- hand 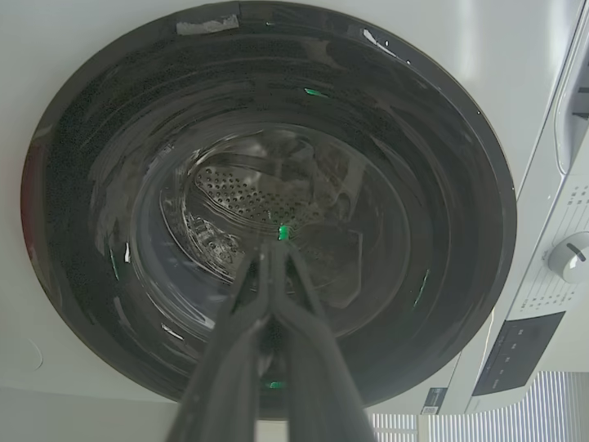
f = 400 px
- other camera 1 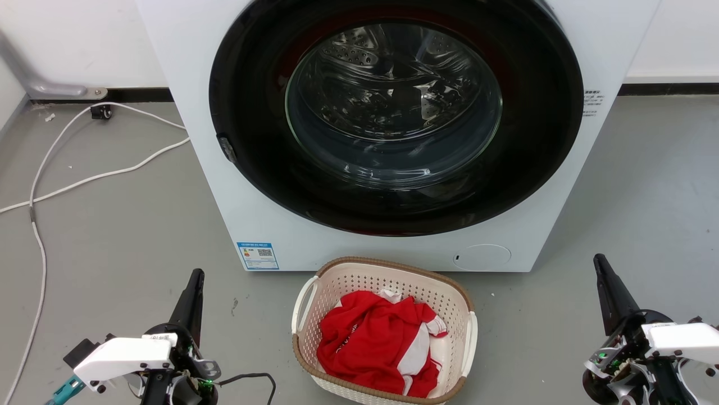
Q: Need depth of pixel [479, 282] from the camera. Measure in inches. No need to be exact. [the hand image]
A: Around 17 inches.
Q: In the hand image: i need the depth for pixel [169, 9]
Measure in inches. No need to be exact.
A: Around 13 inches.
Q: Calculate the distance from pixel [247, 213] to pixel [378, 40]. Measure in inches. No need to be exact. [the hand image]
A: Around 10 inches.
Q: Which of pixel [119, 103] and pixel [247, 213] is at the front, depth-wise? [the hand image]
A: Pixel [119, 103].
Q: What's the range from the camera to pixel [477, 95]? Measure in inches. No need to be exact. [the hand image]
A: Around 14 inches.
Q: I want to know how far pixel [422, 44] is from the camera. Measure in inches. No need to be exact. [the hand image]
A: Around 13 inches.
